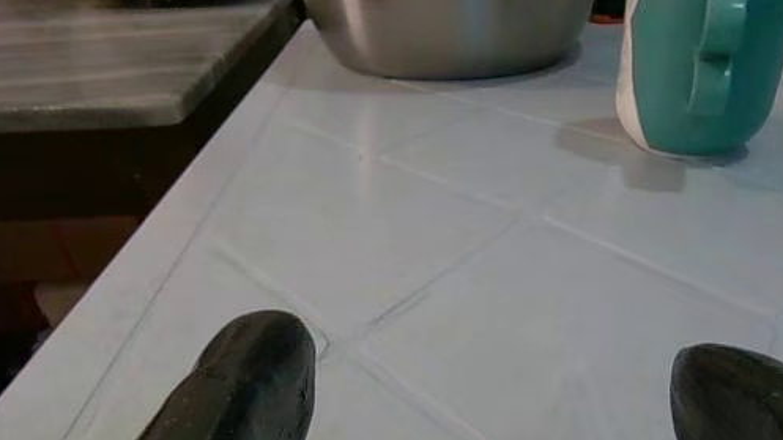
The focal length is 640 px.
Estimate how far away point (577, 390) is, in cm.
18.6
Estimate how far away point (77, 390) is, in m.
0.188
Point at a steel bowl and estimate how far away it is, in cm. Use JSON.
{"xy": [404, 7], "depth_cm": 42.9}
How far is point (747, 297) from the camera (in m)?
0.224
